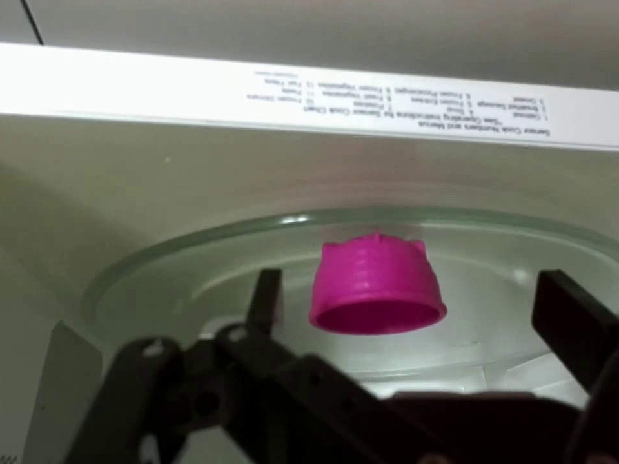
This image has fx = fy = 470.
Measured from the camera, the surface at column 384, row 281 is 18.7 cm away.
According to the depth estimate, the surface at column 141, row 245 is 26.0 cm from the camera.
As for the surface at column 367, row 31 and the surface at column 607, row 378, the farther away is the surface at column 367, row 31.
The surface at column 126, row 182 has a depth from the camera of 20.8 cm.
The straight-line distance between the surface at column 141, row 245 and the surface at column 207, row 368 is 16.5 cm.
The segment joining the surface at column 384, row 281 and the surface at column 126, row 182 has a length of 11.9 cm.
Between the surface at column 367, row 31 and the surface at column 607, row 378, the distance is 16.6 cm.
